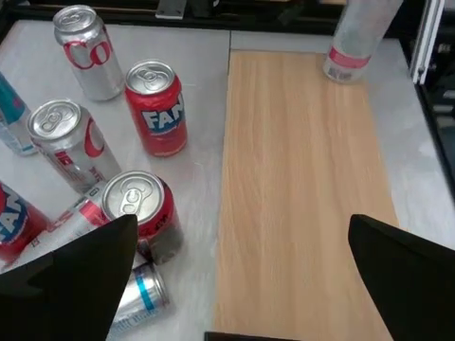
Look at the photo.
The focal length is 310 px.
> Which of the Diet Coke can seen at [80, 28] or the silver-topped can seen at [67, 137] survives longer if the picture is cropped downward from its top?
the silver-topped can
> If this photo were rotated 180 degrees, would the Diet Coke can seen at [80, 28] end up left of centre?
no
